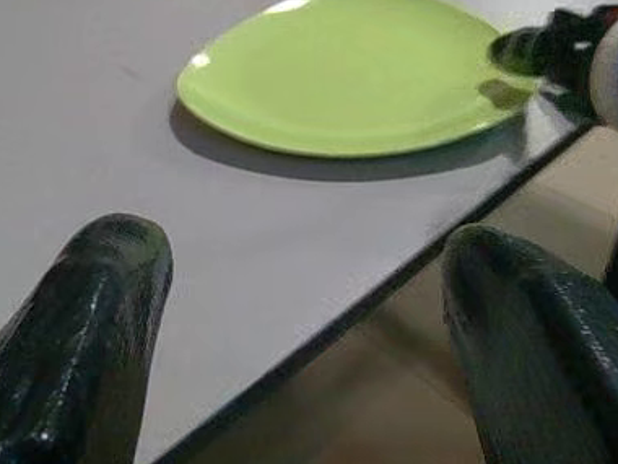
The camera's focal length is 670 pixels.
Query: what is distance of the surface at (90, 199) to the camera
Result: I'd estimate 36.9 centimetres.
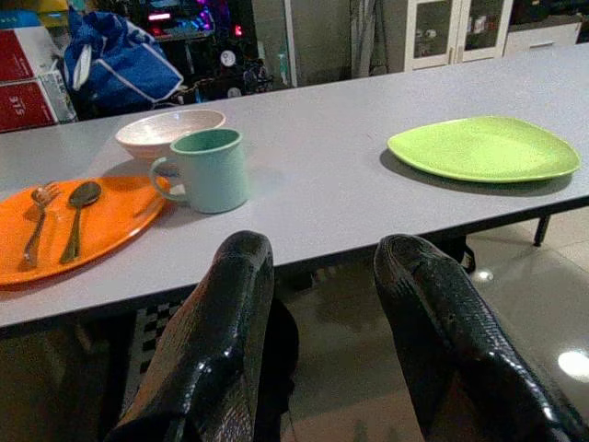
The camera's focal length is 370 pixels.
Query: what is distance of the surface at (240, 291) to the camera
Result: I'd estimate 6.9 centimetres.
